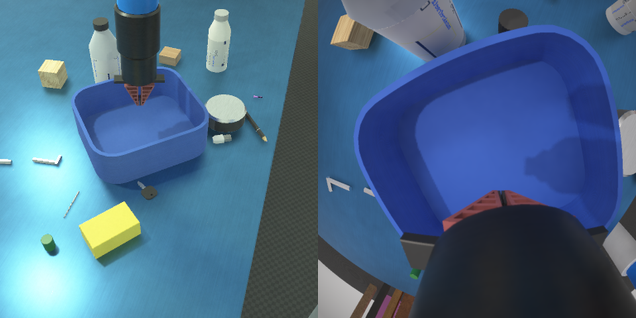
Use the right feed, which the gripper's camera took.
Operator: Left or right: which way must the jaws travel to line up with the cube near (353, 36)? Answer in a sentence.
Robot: From the hand's current position, the cube near (353, 36) is to the left.
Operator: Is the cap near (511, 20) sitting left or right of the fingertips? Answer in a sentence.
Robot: To grasp the cap near (511, 20), the jaws have to slide right.
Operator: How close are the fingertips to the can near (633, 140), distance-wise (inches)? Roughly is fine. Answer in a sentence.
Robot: From the end effector fingertips to the can near (633, 140) it is 7 inches.
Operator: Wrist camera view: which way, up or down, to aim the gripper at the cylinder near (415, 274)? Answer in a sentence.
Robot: In image space, the end effector points at the cylinder near (415, 274) after moving down.
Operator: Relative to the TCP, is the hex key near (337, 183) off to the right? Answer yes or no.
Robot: No
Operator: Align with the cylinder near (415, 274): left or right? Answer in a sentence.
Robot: Aligning the TCP with the cylinder near (415, 274) requires a shift to the left.
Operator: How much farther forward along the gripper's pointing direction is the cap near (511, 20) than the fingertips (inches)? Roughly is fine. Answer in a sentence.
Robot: Along the gripper's pointing direction, the cap near (511, 20) lies ahead of the fingertips by 2 inches.
